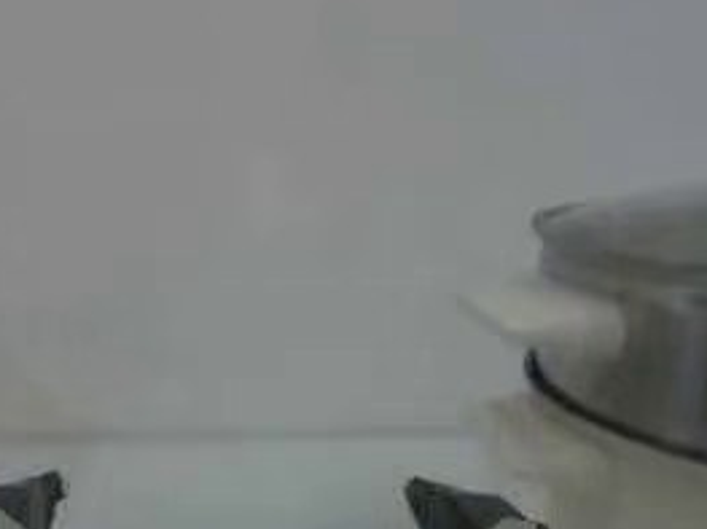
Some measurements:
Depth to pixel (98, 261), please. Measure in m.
0.726 metres
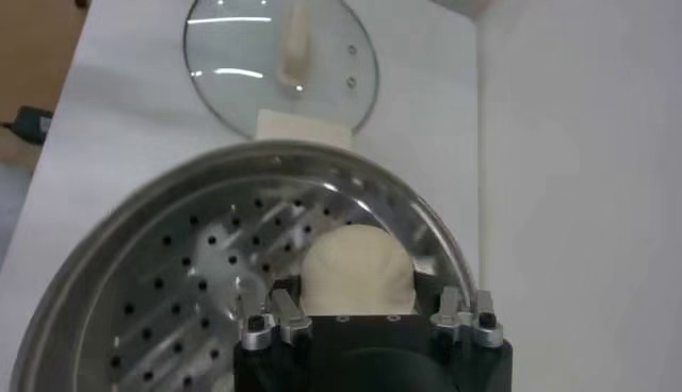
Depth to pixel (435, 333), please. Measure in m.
0.151 metres
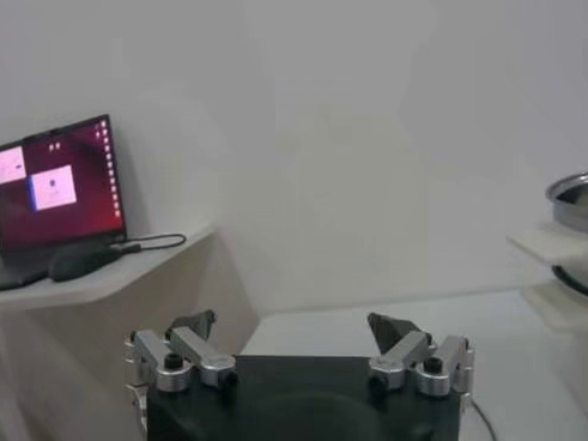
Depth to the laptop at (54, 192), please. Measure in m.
0.881 metres
